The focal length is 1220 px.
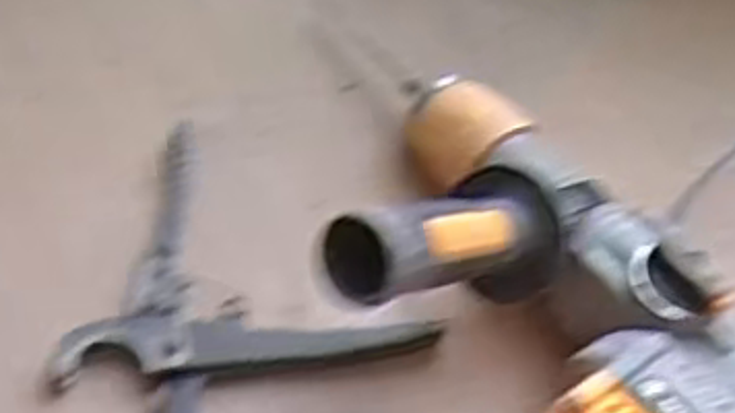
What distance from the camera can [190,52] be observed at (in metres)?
0.695

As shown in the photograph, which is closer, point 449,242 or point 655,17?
point 449,242

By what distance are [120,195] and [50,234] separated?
0.144 ft

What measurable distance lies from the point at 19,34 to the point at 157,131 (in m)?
0.096

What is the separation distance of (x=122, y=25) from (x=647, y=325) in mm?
336

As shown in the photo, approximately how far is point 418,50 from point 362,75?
0.134 ft

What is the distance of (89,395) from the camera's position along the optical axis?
1.907 feet

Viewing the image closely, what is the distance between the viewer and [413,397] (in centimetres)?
61.2

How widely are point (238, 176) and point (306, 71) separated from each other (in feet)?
0.266

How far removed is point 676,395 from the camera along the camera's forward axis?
54.4 cm

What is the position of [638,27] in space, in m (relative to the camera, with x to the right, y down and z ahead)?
(0.168, -0.110, 0.768)

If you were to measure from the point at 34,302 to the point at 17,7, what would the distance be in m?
0.182

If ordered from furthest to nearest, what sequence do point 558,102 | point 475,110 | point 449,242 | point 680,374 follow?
point 558,102 → point 475,110 → point 680,374 → point 449,242

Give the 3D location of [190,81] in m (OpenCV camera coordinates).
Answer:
(-0.100, -0.071, 0.685)

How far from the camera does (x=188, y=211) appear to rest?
643mm

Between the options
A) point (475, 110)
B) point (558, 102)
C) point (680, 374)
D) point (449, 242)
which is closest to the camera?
point (449, 242)

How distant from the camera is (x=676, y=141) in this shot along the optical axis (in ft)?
2.396

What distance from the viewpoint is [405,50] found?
2.375 feet

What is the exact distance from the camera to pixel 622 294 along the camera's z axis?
57.9 centimetres

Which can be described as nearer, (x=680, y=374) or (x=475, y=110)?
(x=680, y=374)

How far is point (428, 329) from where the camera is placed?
2.037 feet

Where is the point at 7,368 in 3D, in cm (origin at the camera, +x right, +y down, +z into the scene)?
(-17.6, 7.9, 58.5)

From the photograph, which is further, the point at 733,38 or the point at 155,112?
the point at 733,38
